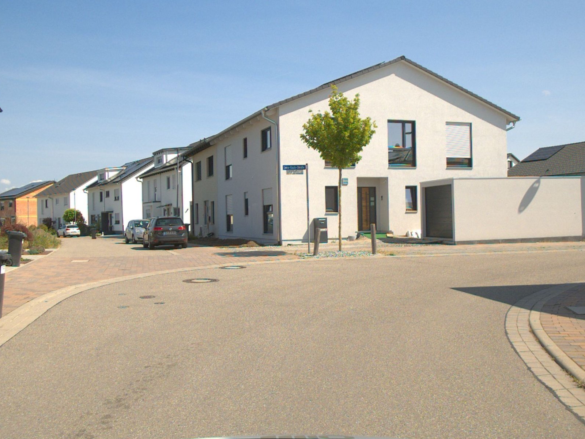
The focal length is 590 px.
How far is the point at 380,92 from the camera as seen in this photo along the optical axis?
28.8m

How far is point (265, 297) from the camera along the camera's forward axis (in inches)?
424

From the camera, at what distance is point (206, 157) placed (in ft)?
133

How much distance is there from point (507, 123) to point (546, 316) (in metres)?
25.0

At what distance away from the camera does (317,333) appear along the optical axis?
7587mm

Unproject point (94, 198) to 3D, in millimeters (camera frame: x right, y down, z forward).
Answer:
(-26724, -2696, 78782)

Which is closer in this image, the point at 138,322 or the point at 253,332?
the point at 253,332

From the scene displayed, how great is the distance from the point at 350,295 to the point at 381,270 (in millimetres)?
4467

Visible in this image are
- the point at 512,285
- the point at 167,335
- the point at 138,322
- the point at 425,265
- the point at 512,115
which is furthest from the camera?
the point at 512,115

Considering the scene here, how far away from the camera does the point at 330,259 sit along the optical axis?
18.2 meters

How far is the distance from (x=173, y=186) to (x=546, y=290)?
45.1m

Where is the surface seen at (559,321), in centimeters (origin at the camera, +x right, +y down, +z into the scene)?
(377, 137, 844)

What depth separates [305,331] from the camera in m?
7.90

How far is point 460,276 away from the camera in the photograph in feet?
46.1

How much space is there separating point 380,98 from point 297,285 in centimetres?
1815

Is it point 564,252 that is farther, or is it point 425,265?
point 564,252

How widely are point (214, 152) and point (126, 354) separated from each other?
3250 cm

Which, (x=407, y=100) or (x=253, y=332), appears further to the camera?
(x=407, y=100)

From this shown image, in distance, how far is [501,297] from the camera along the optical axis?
10912 millimetres

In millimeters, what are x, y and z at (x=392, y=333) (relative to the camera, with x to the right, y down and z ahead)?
(1283, 1404, 7653)

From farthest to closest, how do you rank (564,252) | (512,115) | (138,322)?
(512,115)
(564,252)
(138,322)

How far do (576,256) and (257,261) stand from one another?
32.0 feet

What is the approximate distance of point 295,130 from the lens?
89.2ft
